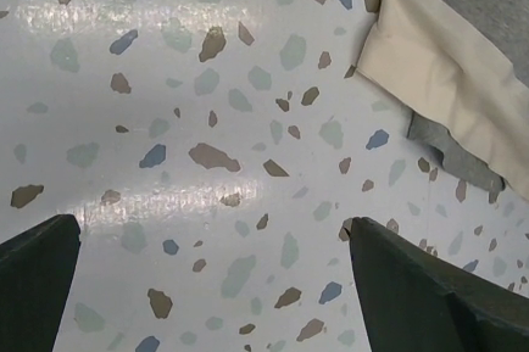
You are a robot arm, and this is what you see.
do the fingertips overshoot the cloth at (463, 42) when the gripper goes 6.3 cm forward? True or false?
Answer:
False
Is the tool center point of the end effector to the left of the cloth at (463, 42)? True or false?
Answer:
True
